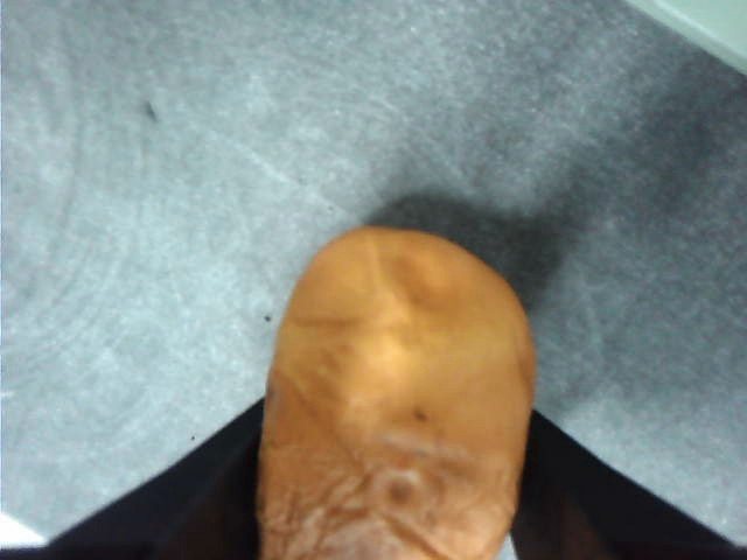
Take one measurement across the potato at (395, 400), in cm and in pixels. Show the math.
Physical size ~ 4.5 cm
Edge pixels: (268, 387), (530, 415)
Size in pixels = sqrt((530 - 268)**2 + (415 - 387)**2) = 263 px
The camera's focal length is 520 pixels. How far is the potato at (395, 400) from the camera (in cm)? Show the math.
Distance = focal length * physical size / size in pixels = 520 * 4.5 / 263 = 8.9 cm
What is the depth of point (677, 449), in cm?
12.4
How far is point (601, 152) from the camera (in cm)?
11.0
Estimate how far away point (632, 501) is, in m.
0.075
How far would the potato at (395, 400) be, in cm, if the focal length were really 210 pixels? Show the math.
Distance = focal length * physical size / size in pixels = 210 * 4.5 / 263 = 3.6 cm
